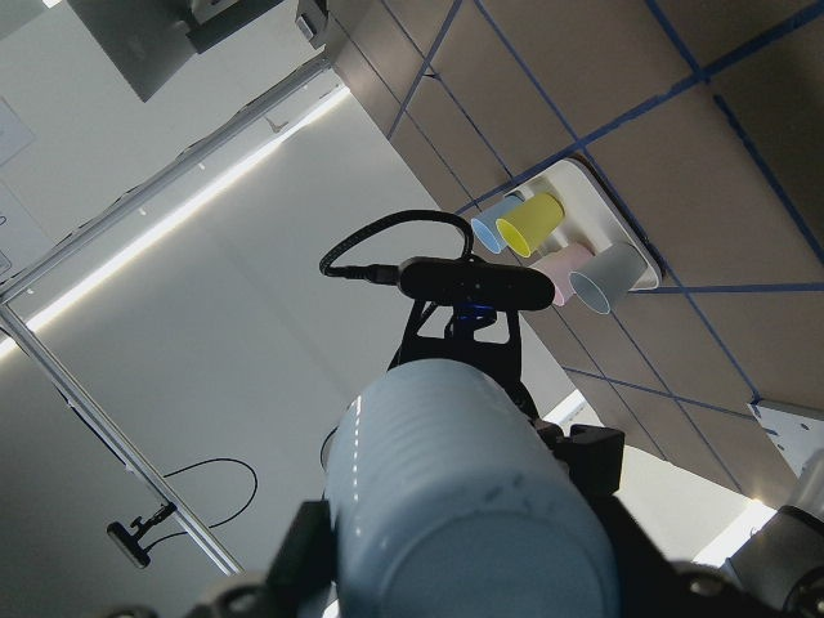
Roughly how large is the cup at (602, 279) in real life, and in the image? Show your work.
Actual size ≈ 10.4 cm
Endpoints: (582, 300), (634, 248)
Size in the image = √((634 - 582)² + (300 - 248)²) = 74 px
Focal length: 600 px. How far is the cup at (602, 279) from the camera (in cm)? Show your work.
Distance from the camera = focal length × actual size / size in the image = 600 × 10.4 / 74 = 84.3 cm
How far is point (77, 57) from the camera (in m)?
2.300
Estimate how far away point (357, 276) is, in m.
0.355
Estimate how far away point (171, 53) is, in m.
1.197
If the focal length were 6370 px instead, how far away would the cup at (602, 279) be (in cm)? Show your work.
Distance from the camera = focal length × actual size / size in the image = 6370 × 10.4 / 74 = 895.2 cm
